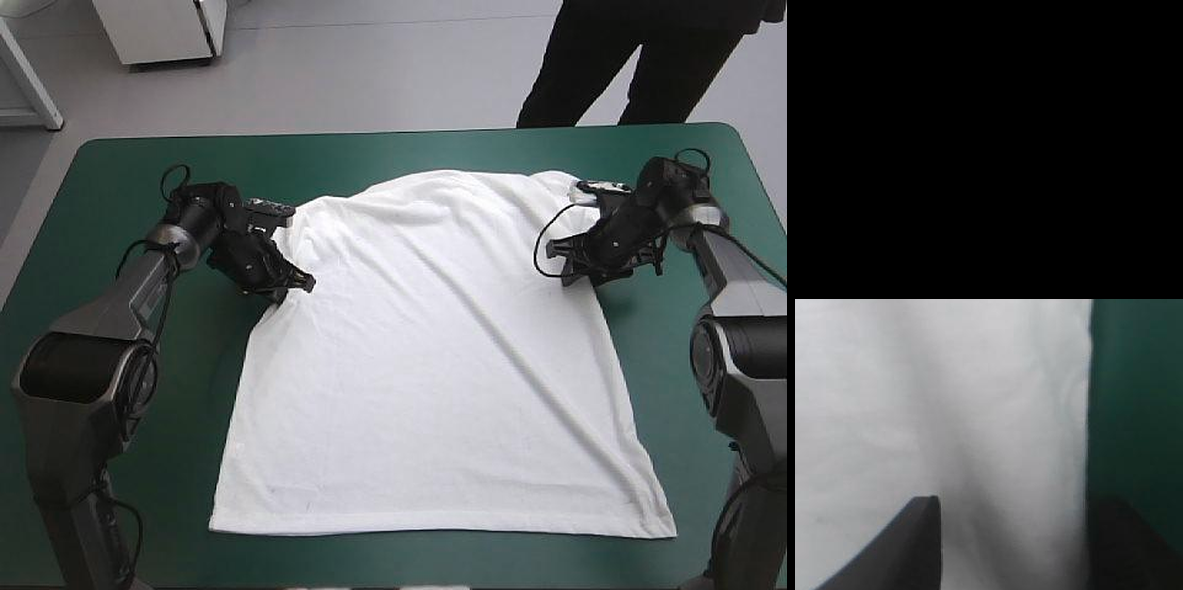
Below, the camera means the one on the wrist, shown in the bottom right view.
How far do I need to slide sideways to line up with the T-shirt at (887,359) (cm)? Left 3.2 cm.
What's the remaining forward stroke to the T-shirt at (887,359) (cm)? ~2.1 cm.
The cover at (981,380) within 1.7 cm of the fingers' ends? Nope.
